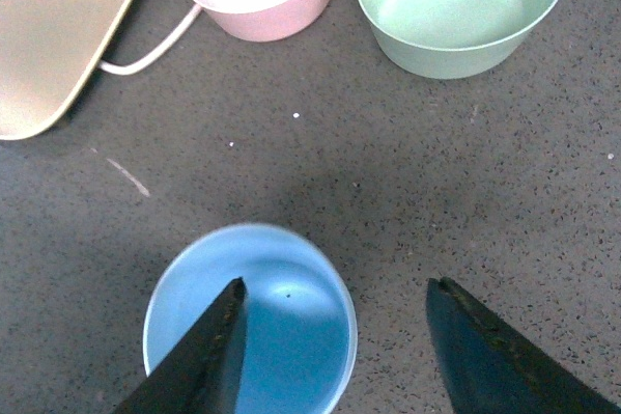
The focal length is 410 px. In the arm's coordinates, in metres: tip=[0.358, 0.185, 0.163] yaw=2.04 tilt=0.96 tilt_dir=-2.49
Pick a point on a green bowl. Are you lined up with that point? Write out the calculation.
Green bowl: pixel (449, 7)
Where the gripper would land if lowered straight down: (349, 317)
Error right in the picture ≈ 0.070 m
Error up in the picture ≈ 0.208 m
Picture right, in the arm's axes = (cos(yaw), sin(yaw)) = (cos(2.04), sin(2.04)) = (-0.452, 0.892)
Picture up, in the arm's axes = (-sin(yaw), cos(yaw)) = (-0.892, -0.452)
Move = error right × picture right + error up × picture up = 0.070 × (-0.452, 0.892) + 0.208 × (-0.892, -0.452) = (-0.217, -0.032) m
Target = tip + move = (0.358, 0.185) + (-0.217, -0.032) = (0.141, 0.153) m
Length of the move = √((-0.217)² + (-0.032)²) = 0.219 m
Lined up (within 0.02 m)? 0.219 ≥ 0.02, so no
